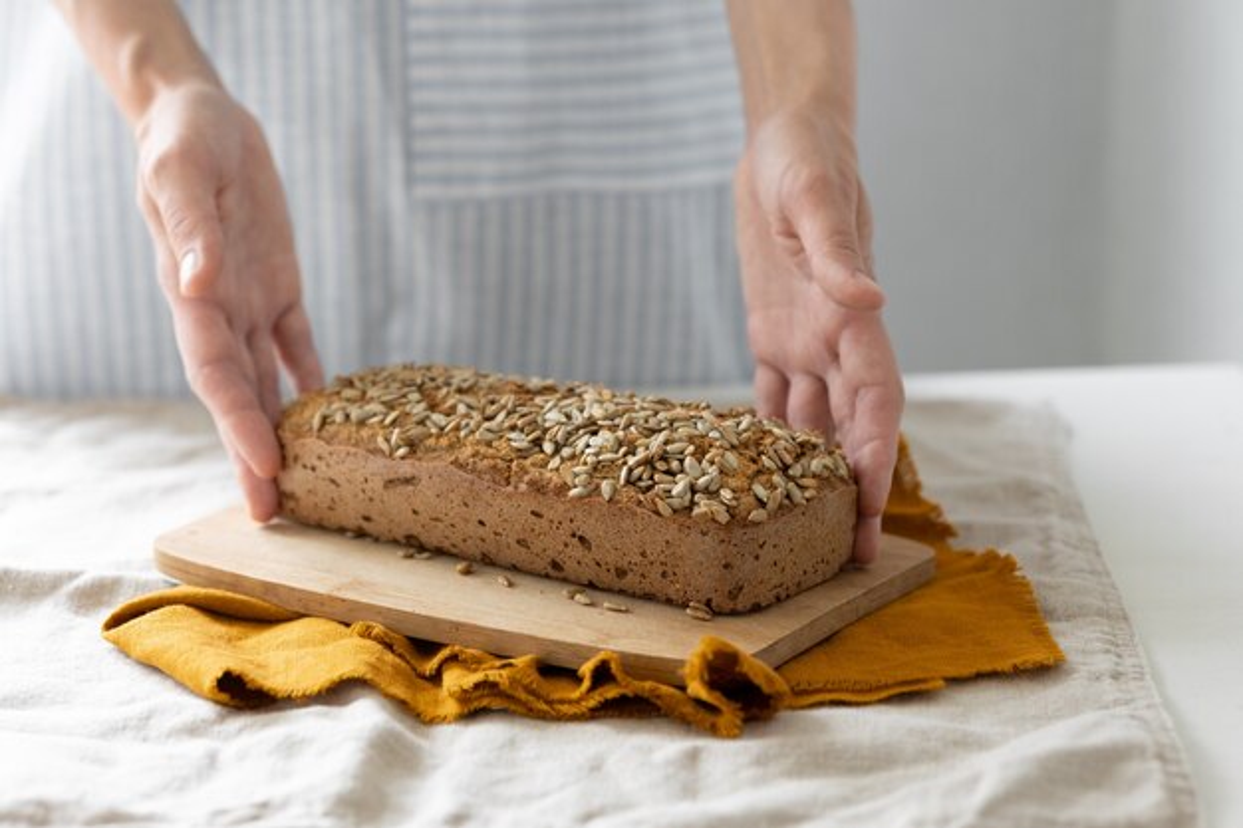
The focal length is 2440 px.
Who is nearer to the camera, pixel (1045, 447) or the wooden cutting board @ (519, 604)? Reply in plain English. Between pixel (1045, 447) and the wooden cutting board @ (519, 604), the one closer to the camera is the wooden cutting board @ (519, 604).
Who is nearer to the camera, pixel (171, 709) or pixel (823, 390)? Reply in plain English. Between pixel (171, 709) and pixel (823, 390), the one closer to the camera is pixel (171, 709).
Can you tell if the yellow cloth napkin @ (715, 676) is more than 1800 mm away from the camera? Write 1 for yes and 0 for no. 0
camera to the loaf of bread @ (572, 485) distance pls
Use millimeters. Reply in plain English. From where the picture was taken, the loaf of bread @ (572, 485) is about 1014 mm away.
Can you estimate how far the yellow cloth napkin @ (715, 676) is from the wooden cutting board @ (519, 604) (millimeters)? Reply in plain English. Going straight from the wooden cutting board @ (519, 604) to the yellow cloth napkin @ (715, 676) covers 107 mm.
How much distance separates the camera from pixel (1234, 703) (millimeters)? Reply in plain English. From the viewpoint of this photo, pixel (1234, 703) is 946 mm away.
